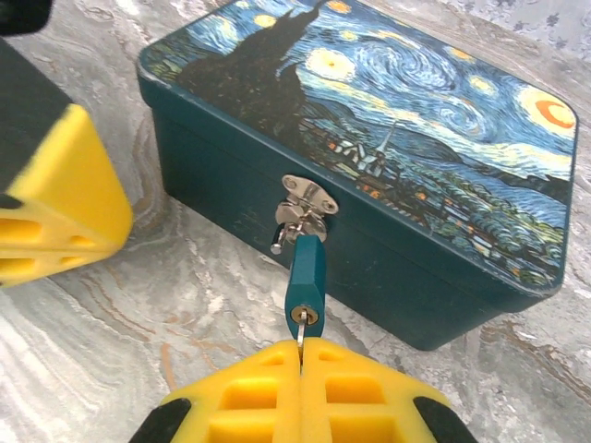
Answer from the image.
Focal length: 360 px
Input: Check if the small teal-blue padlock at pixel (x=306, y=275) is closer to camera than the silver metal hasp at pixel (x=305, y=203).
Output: yes
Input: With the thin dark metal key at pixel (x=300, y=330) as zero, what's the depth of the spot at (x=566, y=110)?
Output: Along the depth axis, the spot at (x=566, y=110) lies beyond the thin dark metal key at pixel (x=300, y=330) by 7.3 centimeters.
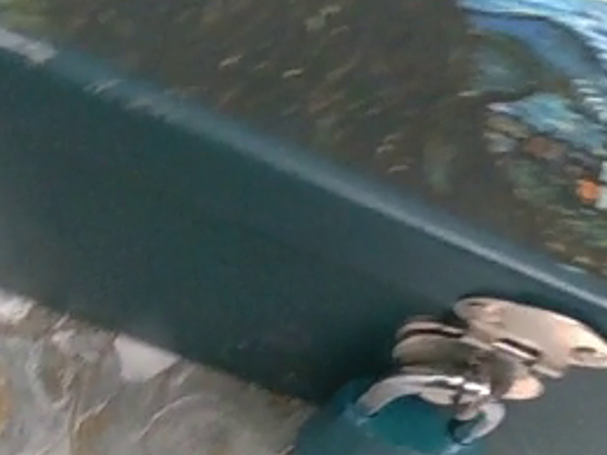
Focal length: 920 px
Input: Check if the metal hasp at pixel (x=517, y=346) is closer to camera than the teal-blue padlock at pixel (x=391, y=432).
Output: yes
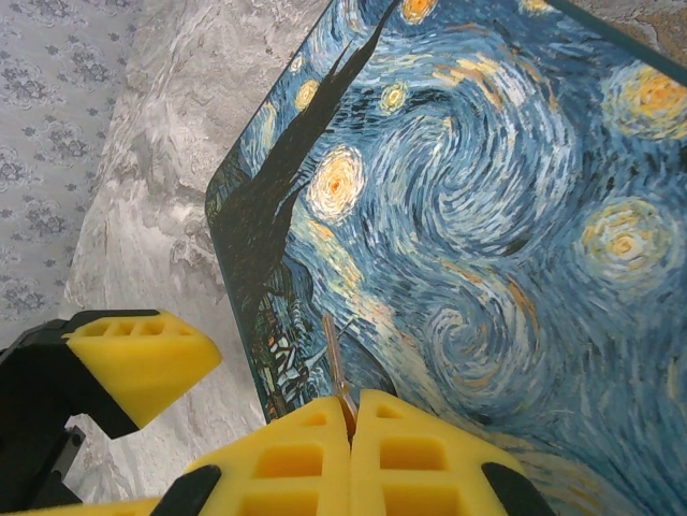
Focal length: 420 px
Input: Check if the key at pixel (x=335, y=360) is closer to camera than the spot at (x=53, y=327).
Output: yes
